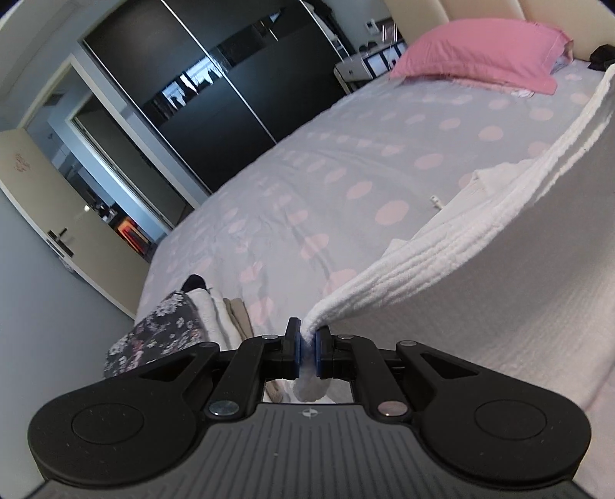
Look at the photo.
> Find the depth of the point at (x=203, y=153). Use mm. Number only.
2160
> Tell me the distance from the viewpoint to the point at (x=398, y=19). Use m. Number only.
1.225
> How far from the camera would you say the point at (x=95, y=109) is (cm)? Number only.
259.1
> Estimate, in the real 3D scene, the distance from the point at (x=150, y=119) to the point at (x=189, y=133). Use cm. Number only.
36.3
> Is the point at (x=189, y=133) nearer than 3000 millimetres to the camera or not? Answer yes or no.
yes
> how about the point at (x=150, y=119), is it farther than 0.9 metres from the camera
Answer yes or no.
yes
